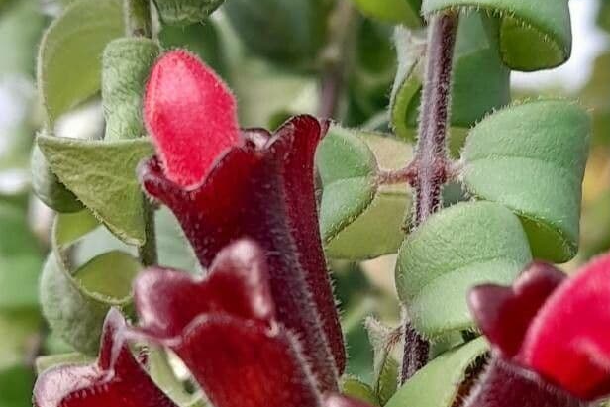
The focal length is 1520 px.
Q1. The point at (519, 200) is how far from the camera (centimetres)? Roughly is fine. Say it as you would aloud.
A1. Twelve centimetres

Q2. How far away does the hairy flower tube at (244, 196) sit from the point where this was shot (centimetres)? Roughly is fine. Say it as you would aloud.
A2. Ten centimetres

Q3. From the camera, how far is the green leaf at (534, 169) (centimetres)? Roughly is fine. Say it as you would aloud.
A3. Twelve centimetres

Q4. how far the plant stem at (431, 156) from the hairy flower tube at (244, 196)
(in centimetres) Roughly is fine. Say it as you would aloud.
A4. Two centimetres

Q5. Which is farther away in this picture, the plant stem at (431, 156) or the point at (156, 305)?
A5. The plant stem at (431, 156)

Q6. Measure the straight-line distance from the point at (156, 305) to the green leaf at (534, 169). (in centimetres) Roughly is fine. Say it as you would aloud.
A6. Four centimetres

Q7. camera to the point at (86, 180) distance pls
(in centimetres) Roughly is fine. Say it as you would aloud.
A7. Twelve centimetres

